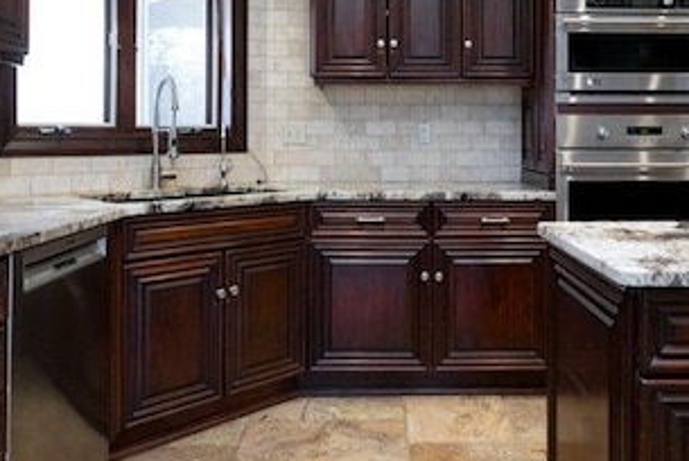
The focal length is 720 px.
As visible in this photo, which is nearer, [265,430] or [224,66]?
[265,430]

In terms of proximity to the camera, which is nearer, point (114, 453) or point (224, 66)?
point (114, 453)

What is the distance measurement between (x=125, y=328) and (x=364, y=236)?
1.06m

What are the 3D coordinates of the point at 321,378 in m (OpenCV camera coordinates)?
(-0.09, 0.64, 3.37)

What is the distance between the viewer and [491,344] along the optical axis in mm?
3278

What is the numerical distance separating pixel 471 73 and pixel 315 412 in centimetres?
168

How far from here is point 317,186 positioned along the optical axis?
11.9 ft

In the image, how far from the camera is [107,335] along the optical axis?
2.62 metres

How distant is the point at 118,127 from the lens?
10.9ft

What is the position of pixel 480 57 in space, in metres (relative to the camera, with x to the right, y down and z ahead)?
(0.65, -0.83, 3.35)

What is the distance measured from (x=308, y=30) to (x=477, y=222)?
135 centimetres

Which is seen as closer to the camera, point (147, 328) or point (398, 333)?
point (147, 328)

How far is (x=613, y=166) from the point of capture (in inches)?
119

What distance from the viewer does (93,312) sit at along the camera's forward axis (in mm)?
2485

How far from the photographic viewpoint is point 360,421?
3.09m

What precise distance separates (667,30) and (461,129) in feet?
3.75

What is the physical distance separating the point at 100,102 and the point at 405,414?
1914mm

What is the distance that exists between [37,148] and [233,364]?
1200 millimetres

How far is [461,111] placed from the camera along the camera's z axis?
3.70m

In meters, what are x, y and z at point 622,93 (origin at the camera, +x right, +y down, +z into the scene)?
(1.21, -0.59, 3.00)

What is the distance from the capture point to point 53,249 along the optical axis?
2.17 meters
